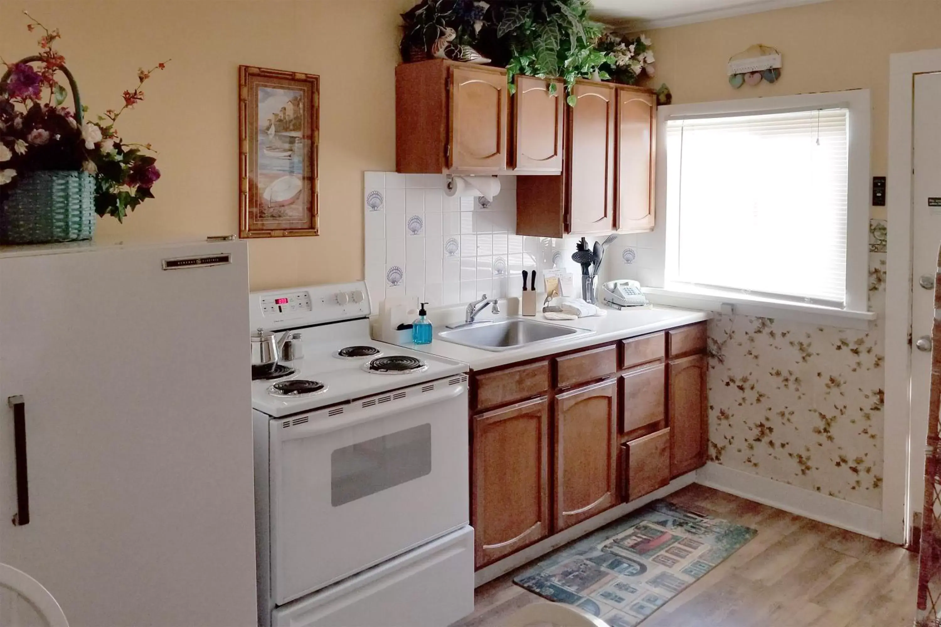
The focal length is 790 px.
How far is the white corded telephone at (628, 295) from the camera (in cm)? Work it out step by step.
Edge pixels: (601, 297), (644, 294)
Physical span across the line of sight ~ 22.2 cm
Span in pixels = sqrt((644 - 601)**2 + (297 - 294)**2) = 43 px
Depth = focal length * physical span / span in pixels = 790 * 22.2 / 43 = 407.9 cm
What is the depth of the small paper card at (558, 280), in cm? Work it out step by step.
Edge pixels: (544, 282), (573, 282)
Physical span across the line of sight ~ 15.1 cm
Span in pixels = 573 - 544 = 29 px
Depth = focal length * physical span / span in pixels = 790 * 15.1 / 29 = 411.3 cm
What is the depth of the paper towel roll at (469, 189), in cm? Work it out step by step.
Edge pixels: (446, 183), (500, 189)
Physical span across the line of sight ~ 23.7 cm
Span in pixels = sqrt((500 - 446)**2 + (189 - 183)**2) = 54 px
Depth = focal length * physical span / span in pixels = 790 * 23.7 / 54 = 346.7 cm
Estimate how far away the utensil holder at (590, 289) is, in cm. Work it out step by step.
Edge pixels: (589, 275), (588, 303)
Physical span across the line of sight ~ 14.4 cm
Span in pixels = sqrt((589 - 588)**2 + (303 - 275)**2) = 28 px
Depth = focal length * physical span / span in pixels = 790 * 14.4 / 28 = 406.3 cm
